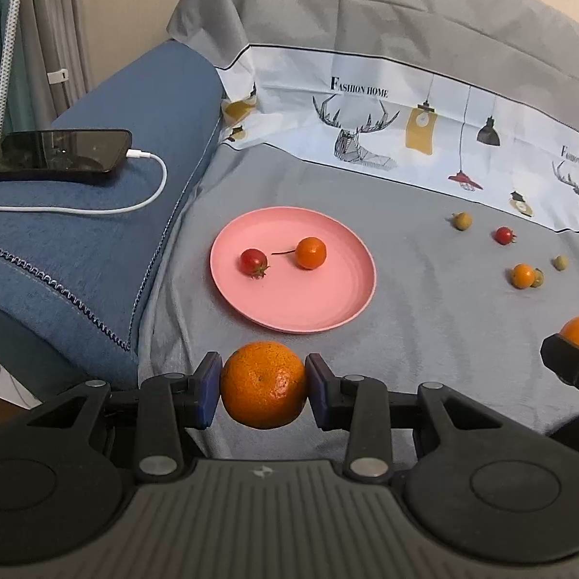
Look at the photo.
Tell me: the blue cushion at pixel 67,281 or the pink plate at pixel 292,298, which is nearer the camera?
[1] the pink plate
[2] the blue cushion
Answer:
[2] the blue cushion
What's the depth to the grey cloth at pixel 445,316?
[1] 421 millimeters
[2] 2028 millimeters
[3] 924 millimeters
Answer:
[1] 421 millimeters
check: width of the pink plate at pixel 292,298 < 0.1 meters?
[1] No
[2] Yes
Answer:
[1] No
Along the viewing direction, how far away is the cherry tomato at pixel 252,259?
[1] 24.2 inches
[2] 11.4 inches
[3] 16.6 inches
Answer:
[3] 16.6 inches
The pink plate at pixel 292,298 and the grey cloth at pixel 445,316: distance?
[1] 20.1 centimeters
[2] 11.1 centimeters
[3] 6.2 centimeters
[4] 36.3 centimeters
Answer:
[1] 20.1 centimeters
